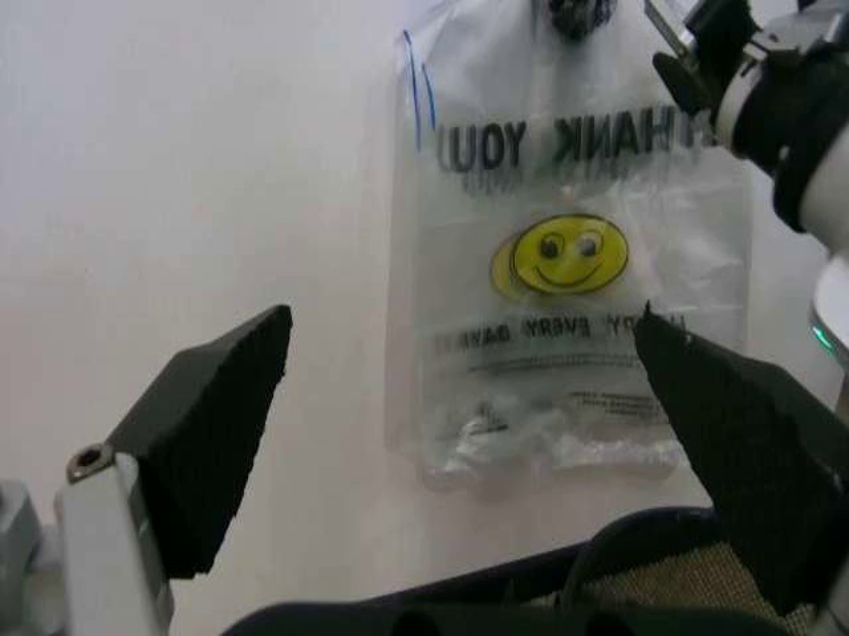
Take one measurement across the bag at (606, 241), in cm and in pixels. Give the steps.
Actual size ≈ 33.8 cm
Edges: (392, 234), (749, 246)
Apparent size = √((749 - 392)² + (246 - 234)²) = 357 px
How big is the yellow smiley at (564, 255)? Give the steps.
Actual size ≈ 13.3 cm
Edges: (492, 263), (628, 248)
Apparent size = √((628 - 492)² + (263 - 248)²) = 137 px
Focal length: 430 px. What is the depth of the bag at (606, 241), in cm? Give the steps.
Depth = focal length · actual size / apparent size = 430 · 33.8 / 357 = 40.7 cm
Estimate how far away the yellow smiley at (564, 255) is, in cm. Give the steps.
Depth = focal length · actual size / apparent size = 430 · 13.3 / 137 = 41.7 cm
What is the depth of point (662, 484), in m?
0.590
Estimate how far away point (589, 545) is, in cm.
58.1
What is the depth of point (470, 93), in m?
0.365
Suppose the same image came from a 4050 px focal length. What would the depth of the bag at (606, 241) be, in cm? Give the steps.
Depth = focal length · actual size / apparent size = 4050 · 33.8 / 357 = 383.4 cm
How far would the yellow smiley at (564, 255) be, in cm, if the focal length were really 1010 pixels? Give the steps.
Depth = focal length · actual size / apparent size = 1010 · 13.3 / 137 = 98.1 cm
